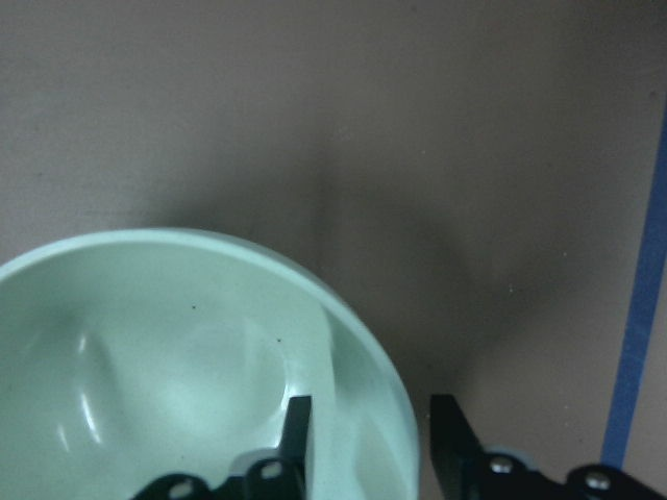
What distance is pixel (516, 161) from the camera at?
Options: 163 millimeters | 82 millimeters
163 millimeters

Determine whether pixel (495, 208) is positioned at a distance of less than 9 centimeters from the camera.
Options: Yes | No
No

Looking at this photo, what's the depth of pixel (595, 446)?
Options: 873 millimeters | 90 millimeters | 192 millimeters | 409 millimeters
192 millimeters

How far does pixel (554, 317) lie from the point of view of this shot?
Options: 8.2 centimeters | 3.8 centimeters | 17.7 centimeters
17.7 centimeters

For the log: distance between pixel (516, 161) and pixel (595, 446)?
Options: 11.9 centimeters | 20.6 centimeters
11.9 centimeters

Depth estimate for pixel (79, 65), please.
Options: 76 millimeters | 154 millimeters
154 millimeters

